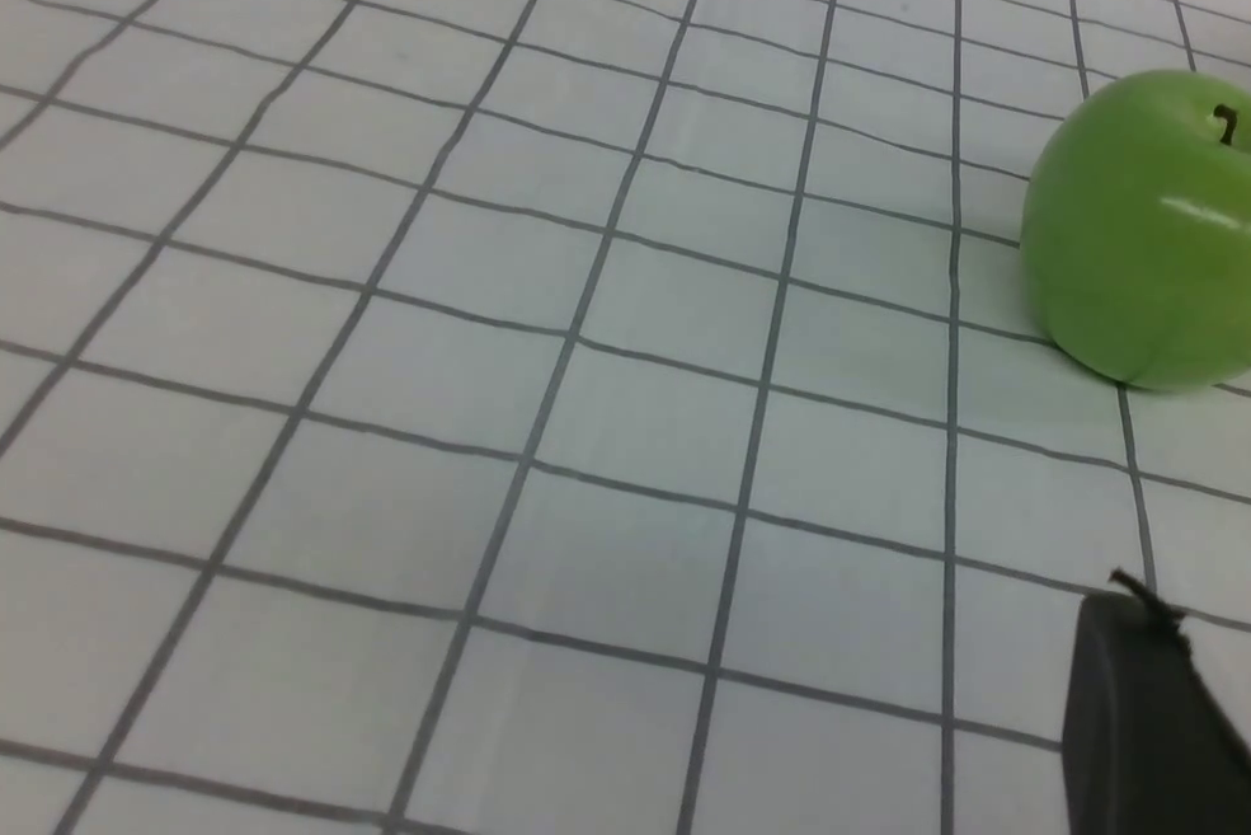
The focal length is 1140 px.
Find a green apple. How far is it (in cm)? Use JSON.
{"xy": [1188, 191], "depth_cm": 27.0}
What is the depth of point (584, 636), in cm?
22.6
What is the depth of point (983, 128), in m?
0.397
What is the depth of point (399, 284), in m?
0.279
